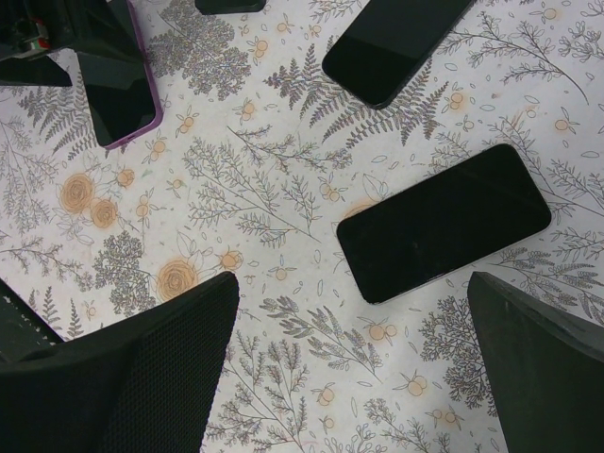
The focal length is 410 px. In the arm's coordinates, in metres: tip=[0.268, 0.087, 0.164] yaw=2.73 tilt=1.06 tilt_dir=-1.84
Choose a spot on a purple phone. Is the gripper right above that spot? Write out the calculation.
Purple phone: pixel (120, 82)
Spot straight below the gripper: (407, 291)
Gap right in the image ≈ -0.271 m
Gap up in the image ≈ 0.200 m
Image right, in the arm's axes = (cos(yaw), sin(yaw)) = (cos(2.73), sin(2.73)) = (-0.916, 0.400)
Image up, in the arm's axes = (-sin(yaw), cos(yaw)) = (-0.400, -0.916)
Move = gap right × image right + gap up × image up = -0.271 × (-0.916, 0.400) + 0.200 × (-0.400, -0.916) = (0.168, -0.292) m
Target = tip + move = (0.268, 0.087) + (0.168, -0.292) = (0.436, -0.205) m
Distance to move = √(0.168² + (-0.292)²) = 0.337 m
Lined up (within 0.02 m)? 0.337 ≥ 0.02, so no
